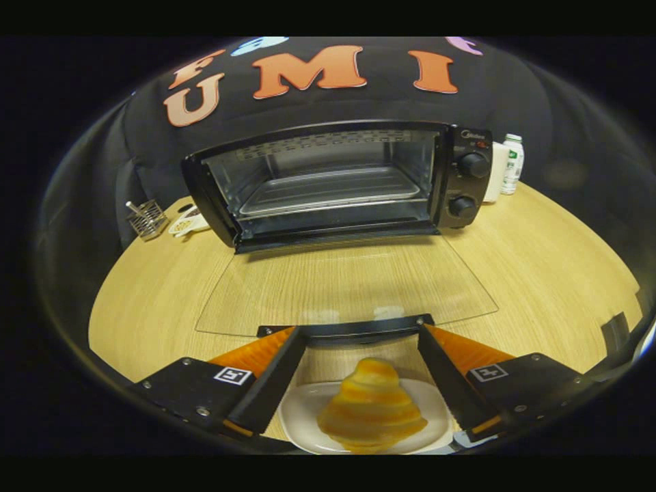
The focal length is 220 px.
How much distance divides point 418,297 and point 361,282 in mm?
72

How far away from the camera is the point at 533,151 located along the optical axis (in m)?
0.557

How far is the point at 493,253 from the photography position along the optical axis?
265mm

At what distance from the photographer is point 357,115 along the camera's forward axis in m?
0.634

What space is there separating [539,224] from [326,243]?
0.438 m

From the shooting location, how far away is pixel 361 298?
0.804 ft

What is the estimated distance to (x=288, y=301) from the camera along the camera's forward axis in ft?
0.851

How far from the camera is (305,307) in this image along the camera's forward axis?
248mm

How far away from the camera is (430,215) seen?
0.279 metres

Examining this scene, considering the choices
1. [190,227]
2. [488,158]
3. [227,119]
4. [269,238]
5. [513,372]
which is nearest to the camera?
[513,372]

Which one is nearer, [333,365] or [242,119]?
[333,365]

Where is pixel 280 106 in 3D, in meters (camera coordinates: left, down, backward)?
(0.186, -0.549, -0.616)

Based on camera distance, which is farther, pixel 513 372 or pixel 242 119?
pixel 242 119

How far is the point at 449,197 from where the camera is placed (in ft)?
0.808

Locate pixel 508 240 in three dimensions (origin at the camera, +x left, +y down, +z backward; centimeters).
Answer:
(-29.6, -1.5, -28.3)

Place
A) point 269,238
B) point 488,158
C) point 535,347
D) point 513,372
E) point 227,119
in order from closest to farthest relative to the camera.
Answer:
point 513,372 → point 535,347 → point 488,158 → point 269,238 → point 227,119

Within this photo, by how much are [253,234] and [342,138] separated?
0.198 meters

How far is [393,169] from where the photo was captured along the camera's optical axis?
398 mm

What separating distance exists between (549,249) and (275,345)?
43.7 cm

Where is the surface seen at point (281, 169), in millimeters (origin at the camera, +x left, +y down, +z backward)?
(102, -184, -444)

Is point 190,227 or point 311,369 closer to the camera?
point 311,369

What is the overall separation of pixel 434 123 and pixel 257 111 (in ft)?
2.279

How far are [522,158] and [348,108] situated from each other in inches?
22.14
